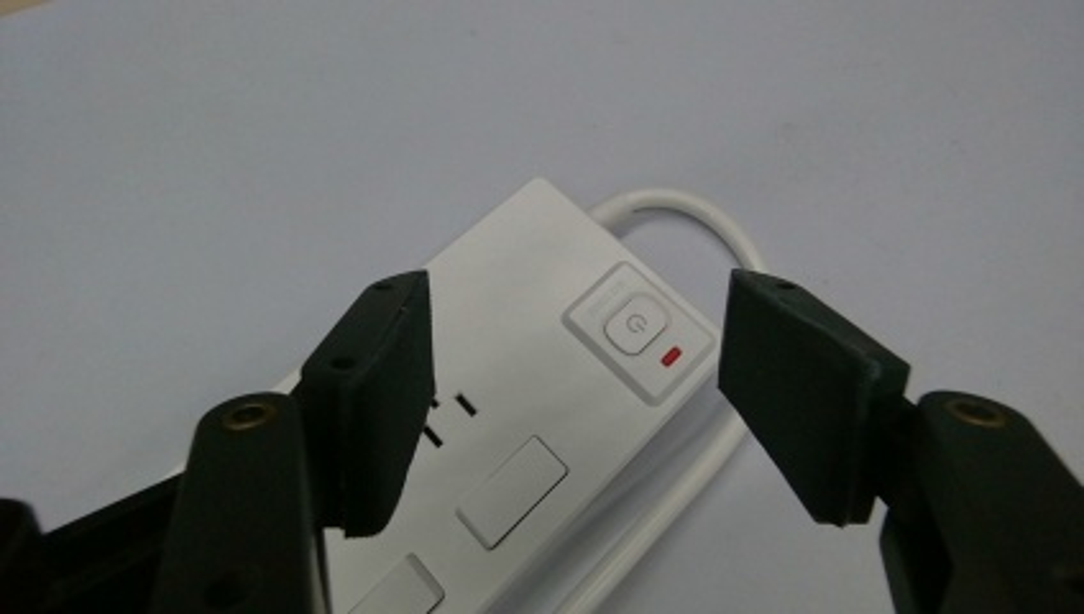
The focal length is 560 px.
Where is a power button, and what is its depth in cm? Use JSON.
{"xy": [637, 323], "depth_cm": 16.4}
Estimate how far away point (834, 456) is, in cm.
7.7
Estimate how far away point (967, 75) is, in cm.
23.3
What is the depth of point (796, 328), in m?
0.09
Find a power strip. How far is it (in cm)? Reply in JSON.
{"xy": [576, 351], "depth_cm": 16.3}
